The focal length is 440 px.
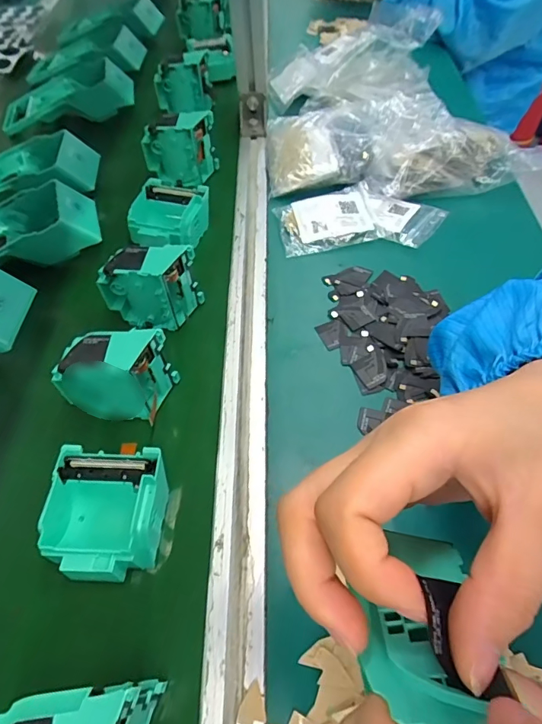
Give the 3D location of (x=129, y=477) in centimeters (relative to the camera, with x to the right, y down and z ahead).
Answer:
(-10.0, 8.2, 30.8)

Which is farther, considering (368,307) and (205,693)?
(368,307)

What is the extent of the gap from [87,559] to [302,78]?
25.00 inches

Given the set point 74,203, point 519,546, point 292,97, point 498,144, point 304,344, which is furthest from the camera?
point 292,97

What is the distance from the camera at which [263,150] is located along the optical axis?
1.878 feet

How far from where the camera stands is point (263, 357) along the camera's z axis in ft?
1.285

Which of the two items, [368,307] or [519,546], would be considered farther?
[368,307]

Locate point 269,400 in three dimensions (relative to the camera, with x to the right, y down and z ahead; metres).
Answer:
(-0.002, 0.032, 0.366)

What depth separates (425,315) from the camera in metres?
0.404

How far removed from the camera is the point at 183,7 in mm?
710

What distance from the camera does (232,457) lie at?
0.340m

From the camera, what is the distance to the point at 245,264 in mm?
459

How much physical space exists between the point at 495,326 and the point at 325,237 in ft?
0.879

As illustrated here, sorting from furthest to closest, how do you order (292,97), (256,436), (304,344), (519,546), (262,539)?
(292,97) > (304,344) > (256,436) > (262,539) > (519,546)

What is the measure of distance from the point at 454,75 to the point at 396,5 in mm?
157

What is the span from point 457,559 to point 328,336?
26.0cm

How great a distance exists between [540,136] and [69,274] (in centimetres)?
221.9

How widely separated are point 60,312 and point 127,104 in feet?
1.193

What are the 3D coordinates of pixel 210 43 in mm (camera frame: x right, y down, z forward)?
(-99, -518, 710)

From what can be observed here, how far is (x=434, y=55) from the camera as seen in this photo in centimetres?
68.8

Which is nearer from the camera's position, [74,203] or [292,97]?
[74,203]

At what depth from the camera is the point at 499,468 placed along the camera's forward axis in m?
0.135

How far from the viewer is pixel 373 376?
1.231ft
